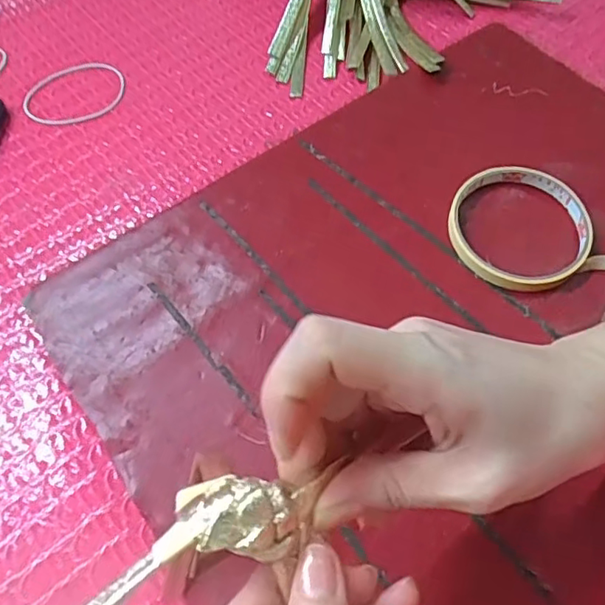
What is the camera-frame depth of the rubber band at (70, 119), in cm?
44.1
